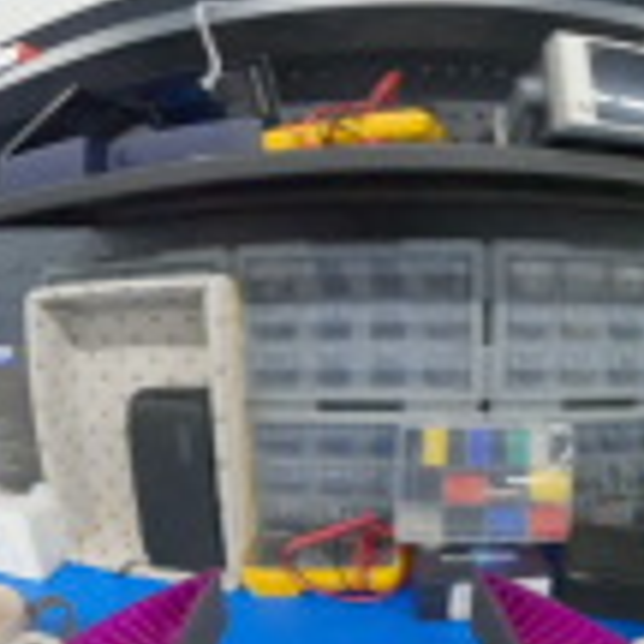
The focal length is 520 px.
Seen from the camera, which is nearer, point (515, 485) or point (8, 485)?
point (515, 485)

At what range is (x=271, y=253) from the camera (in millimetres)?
578

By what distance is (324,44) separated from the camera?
2.043 feet

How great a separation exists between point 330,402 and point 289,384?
5.2 cm

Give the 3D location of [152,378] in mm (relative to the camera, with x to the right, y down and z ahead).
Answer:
(-203, 64, 599)

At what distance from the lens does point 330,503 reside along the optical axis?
60.0 cm

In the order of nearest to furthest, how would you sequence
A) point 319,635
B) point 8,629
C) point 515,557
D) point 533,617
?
point 533,617, point 8,629, point 319,635, point 515,557

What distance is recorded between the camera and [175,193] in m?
0.525

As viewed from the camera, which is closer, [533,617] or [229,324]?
[533,617]

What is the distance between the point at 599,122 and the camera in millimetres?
351

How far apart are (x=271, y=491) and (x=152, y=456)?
16.0 centimetres

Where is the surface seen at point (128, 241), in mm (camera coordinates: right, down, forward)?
(-310, -134, 794)

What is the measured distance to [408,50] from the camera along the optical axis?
0.680 metres

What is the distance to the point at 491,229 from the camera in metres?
0.702

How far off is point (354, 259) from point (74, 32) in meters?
0.709

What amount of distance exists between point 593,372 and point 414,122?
0.342 metres

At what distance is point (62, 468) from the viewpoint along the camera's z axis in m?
0.573

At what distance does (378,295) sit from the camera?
0.570m

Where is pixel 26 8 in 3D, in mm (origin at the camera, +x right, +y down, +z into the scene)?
(-524, -572, 678)

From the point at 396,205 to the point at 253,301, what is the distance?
0.264m

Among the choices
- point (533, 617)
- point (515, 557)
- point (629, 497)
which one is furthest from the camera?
point (629, 497)

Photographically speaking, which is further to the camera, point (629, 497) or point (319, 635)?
point (629, 497)

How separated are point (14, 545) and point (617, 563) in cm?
68.0
